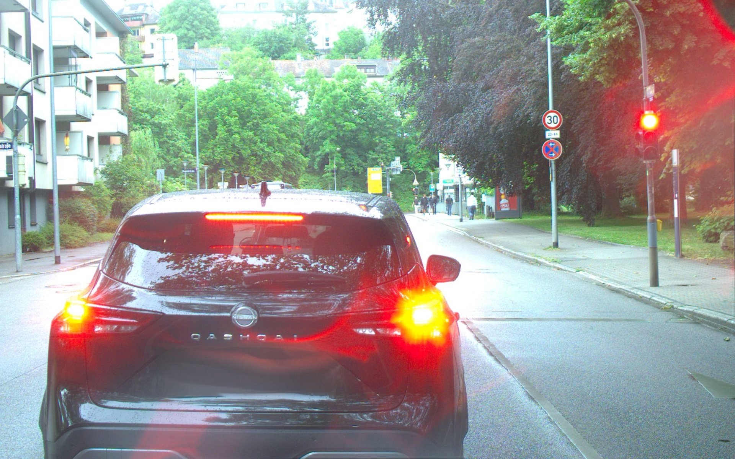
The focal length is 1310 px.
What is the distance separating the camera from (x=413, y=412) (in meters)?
5.15

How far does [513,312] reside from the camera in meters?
19.0

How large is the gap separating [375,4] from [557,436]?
184 ft

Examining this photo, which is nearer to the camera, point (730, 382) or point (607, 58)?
point (730, 382)

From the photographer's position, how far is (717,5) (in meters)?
33.3

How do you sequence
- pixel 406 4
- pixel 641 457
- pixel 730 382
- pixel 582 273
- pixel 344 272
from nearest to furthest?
pixel 344 272, pixel 641 457, pixel 730 382, pixel 582 273, pixel 406 4

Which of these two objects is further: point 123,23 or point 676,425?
point 123,23

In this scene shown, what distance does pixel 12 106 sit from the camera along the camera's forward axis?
43.5 metres

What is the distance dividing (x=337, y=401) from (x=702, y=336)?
11.7 metres

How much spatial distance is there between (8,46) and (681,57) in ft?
72.2

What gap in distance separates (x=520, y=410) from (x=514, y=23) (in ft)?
161

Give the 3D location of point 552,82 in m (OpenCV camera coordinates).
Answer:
(6.08, -4.58, 42.57)

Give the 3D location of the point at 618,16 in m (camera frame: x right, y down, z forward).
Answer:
(6.25, -5.12, 32.39)

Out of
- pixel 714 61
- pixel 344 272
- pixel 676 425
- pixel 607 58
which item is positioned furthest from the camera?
pixel 714 61

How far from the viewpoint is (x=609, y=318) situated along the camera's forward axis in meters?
18.3

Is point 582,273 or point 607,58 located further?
point 607,58

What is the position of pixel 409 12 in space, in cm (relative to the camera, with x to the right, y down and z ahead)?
(213, -1020, 6342)

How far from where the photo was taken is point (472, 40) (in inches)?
2239

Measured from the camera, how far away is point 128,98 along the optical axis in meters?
67.8

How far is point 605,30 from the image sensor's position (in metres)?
33.3

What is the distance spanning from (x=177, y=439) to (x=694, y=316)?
14419 mm

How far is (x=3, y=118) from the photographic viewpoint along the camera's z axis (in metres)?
39.6

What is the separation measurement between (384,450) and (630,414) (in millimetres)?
5180
